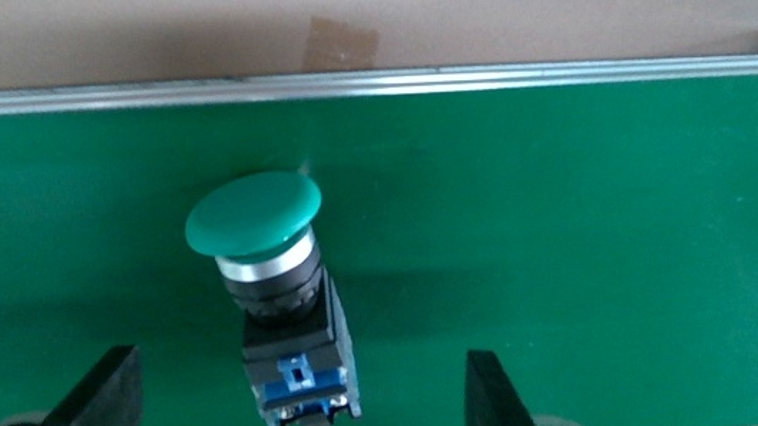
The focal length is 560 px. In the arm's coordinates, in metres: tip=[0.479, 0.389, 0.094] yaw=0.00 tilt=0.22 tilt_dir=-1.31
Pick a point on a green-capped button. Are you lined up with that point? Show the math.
Green-capped button: pixel (252, 215)
Going straight down, the gripper lands at: (308, 364)
Gap right in the image ~ -0.014 m
Gap up in the image ~ 0.044 m
Image right, in the arm's axes = (cos(yaw), sin(yaw)) = (cos(0.00), sin(0.00)) = (1.000, 0.000)
Image up, in the arm's axes = (-sin(yaw), cos(yaw)) = (0.000, 1.000)
Move = gap right * image right + gap up * image up = -0.014 * (1.000, 0.000) + 0.044 * (0.000, 1.000) = (-0.014, 0.044) m
Target = tip + move = (0.479, 0.389) + (-0.014, 0.044) = (0.465, 0.433) m
Length of the move = sqrt((-0.014)**2 + 0.044**2) = 0.046 m
Lined up (within 0.02 m)? 0.046 >= 0.02, so no
